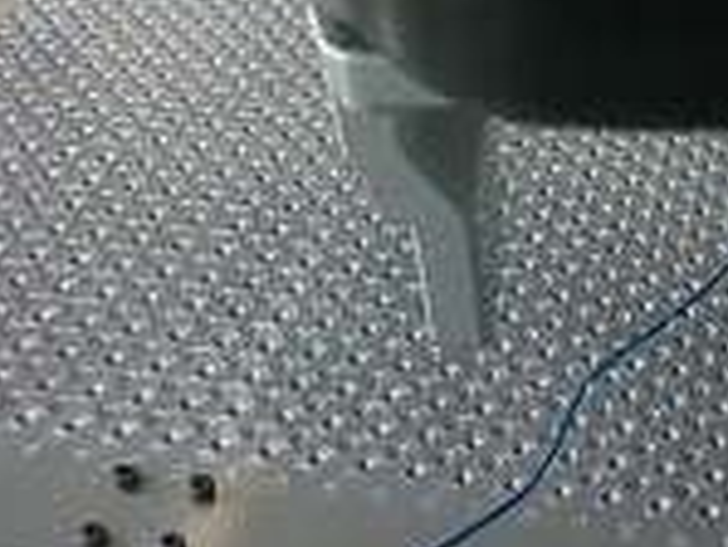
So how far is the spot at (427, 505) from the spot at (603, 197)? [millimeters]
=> 220 mm
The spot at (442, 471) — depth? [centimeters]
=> 60.3 cm
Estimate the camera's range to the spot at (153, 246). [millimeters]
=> 725 mm
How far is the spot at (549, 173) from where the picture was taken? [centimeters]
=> 75.9 cm
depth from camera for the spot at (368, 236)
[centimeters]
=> 72.5 cm
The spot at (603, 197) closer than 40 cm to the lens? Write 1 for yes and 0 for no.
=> 0
